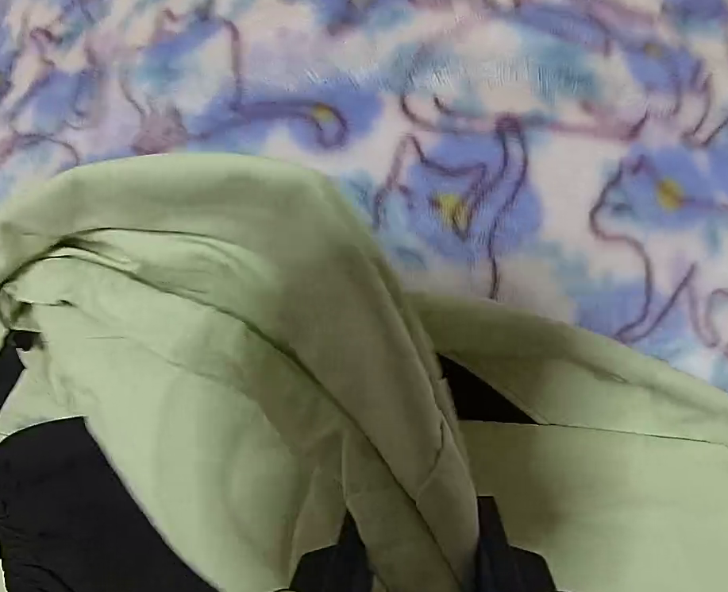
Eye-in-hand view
Q1. Depth of the surface at (x=421, y=53) from the viewer? Tell me briefly.
A1. About 19.3 cm.

Q2. Is it the case that the surface at (x=159, y=40) lies farther from the camera than the surface at (x=616, y=45)?
A2. Yes.

Q3. How far from the camera would you say the surface at (x=156, y=68) is? Tell me briefly.
A3. 21.5 cm or so.

Q4. Assess if the surface at (x=11, y=448) is at a larger distance from the camera than the surface at (x=69, y=259).
A4. Yes.

